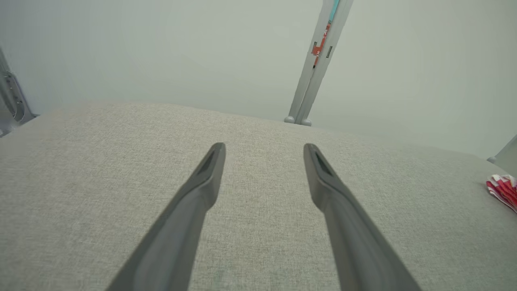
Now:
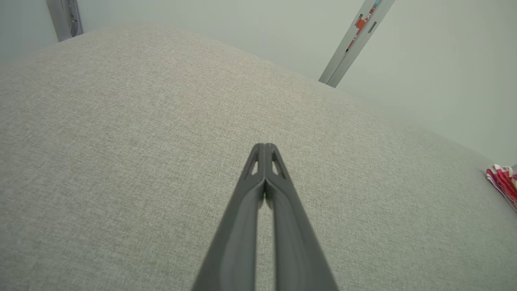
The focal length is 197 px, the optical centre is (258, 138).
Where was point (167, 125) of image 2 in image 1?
[78, 280]
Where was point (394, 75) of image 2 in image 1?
[362, 92]
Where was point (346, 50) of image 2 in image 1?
[309, 78]
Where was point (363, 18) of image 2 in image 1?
[318, 45]
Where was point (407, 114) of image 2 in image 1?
[386, 126]
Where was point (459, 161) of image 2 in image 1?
[458, 182]
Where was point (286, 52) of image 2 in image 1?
[249, 91]
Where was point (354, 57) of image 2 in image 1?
[318, 83]
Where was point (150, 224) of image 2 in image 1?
out of view
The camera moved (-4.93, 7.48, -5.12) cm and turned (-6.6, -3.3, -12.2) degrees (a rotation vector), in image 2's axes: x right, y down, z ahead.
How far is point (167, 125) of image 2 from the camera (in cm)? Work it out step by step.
Match in image 1: (78, 280)
Lens distortion: too large to triangulate
Depth by eye ≈ 20.8 cm
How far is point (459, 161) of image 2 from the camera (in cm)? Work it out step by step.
Match in image 1: (458, 182)
Lens distortion: too large to triangulate
Depth by eye ≈ 39.5 cm
